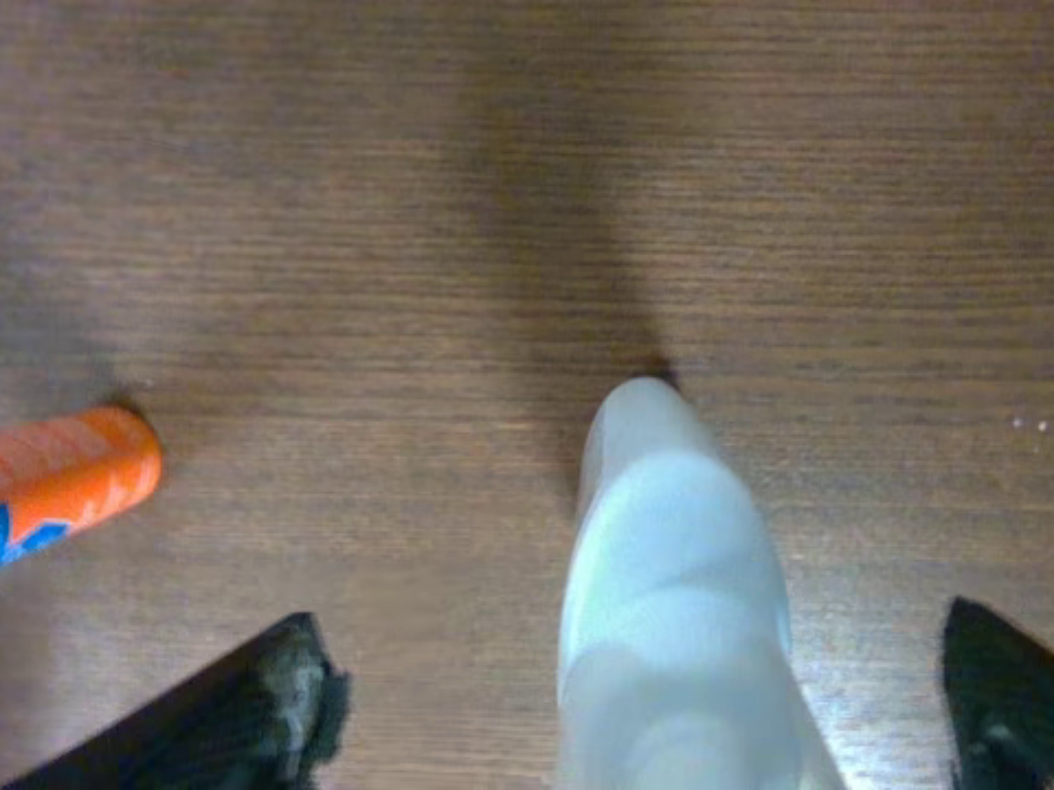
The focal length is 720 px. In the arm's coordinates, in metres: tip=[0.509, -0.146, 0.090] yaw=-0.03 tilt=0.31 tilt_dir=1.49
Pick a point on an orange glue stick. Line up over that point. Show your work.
Orange glue stick: at (12, 486)
Where the gripper would land: (602, 654)
Offset right in the picture ≈ -0.119 m
Offset up in the picture ≈ 0.009 m
Picture right, in the arm's axes = (cos(yaw), sin(yaw)) = (cos(-0.03), sin(-0.03)) = (1.000, -0.030)
Picture up, in the arm's axes = (-sin(yaw), cos(yaw)) = (0.030, 1.000)
Move = offset right × picture right + offset up × picture up = -0.119 × (1.000, -0.030) + 0.009 × (0.030, 1.000) = (-0.119, 0.013) m
Goal = tip + move = (0.509, -0.146) + (-0.119, 0.013) = (0.390, -0.133) m
Length of the move = √((-0.119)² + 0.013²) = 0.120 m
Lined up already (within 0.02 m)? 0.120 ≥ 0.02, so no
